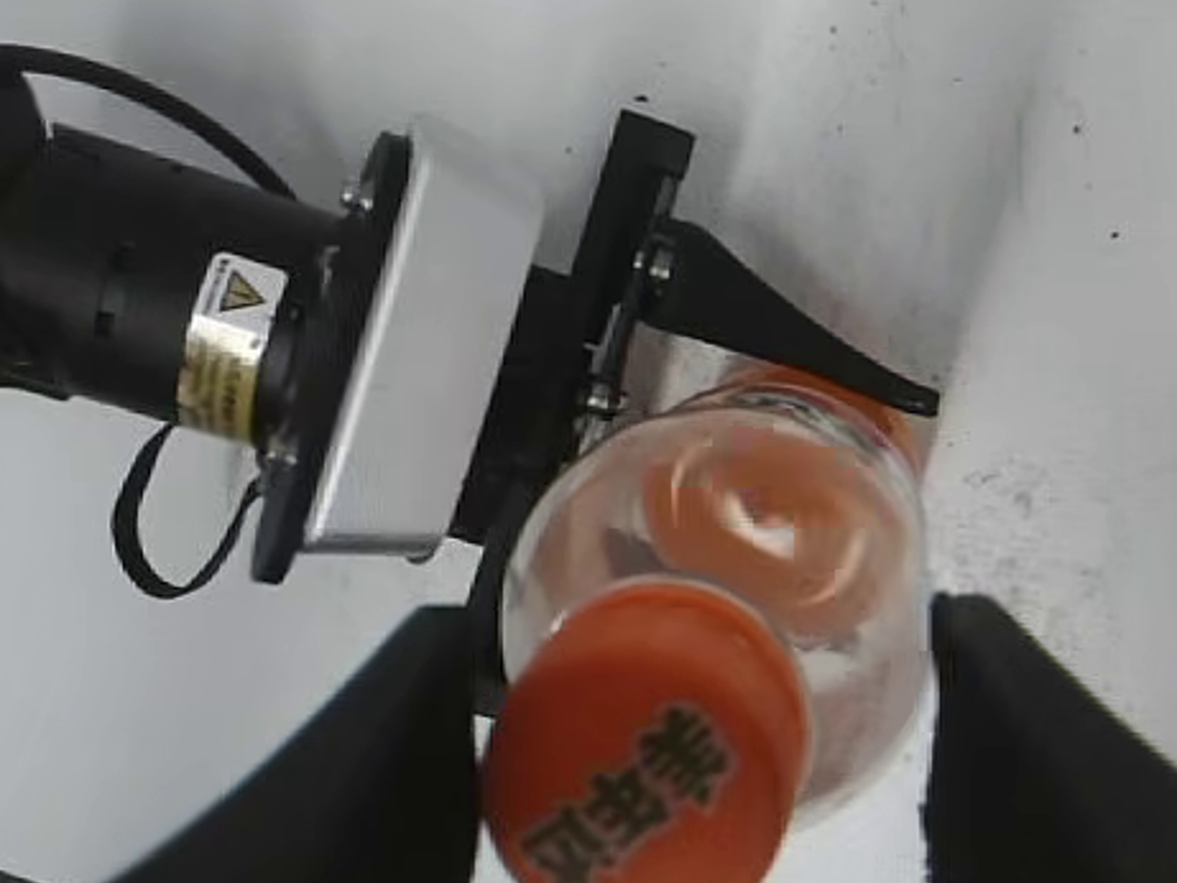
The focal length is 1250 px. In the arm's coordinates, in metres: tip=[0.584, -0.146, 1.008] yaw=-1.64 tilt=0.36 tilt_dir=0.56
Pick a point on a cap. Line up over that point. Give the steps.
Cap: pixel (647, 761)
Where the gripper would land: (706, 702)
Gap right in the picture ~ -0.004 m
Gap up in the picture ~ -0.004 m
Picture right, in the arm's axes = (cos(yaw), sin(yaw)) = (cos(-1.64), sin(-1.64)) = (-0.069, -0.998)
Picture up, in the arm's axes = (-sin(yaw), cos(yaw)) = (0.998, -0.069)
Move = gap right * picture right + gap up * picture up = -0.004 * (-0.069, -0.998) + (-0.004) * (0.998, -0.069) = (-0.004, 0.004) m
Target = tip + move = (0.584, -0.146) + (-0.004, 0.004) = (0.580, -0.142) m
Length of the move = sqrt((-0.004)**2 + 0.004**2) = 0.006 m
Lined up to begin with (within 0.02 m)? 0.006 < 0.02, so yes
